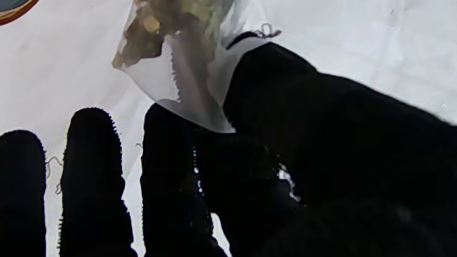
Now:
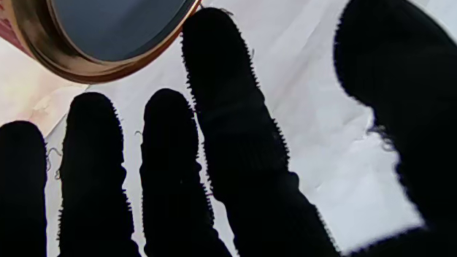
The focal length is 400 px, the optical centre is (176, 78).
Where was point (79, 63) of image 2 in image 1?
out of view
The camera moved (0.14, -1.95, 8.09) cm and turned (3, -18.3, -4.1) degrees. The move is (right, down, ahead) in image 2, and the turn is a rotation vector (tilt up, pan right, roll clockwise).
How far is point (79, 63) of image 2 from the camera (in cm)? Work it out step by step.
Same point in image 1: out of view, so can't triangulate
Estimated depth ≈ 12.2 cm
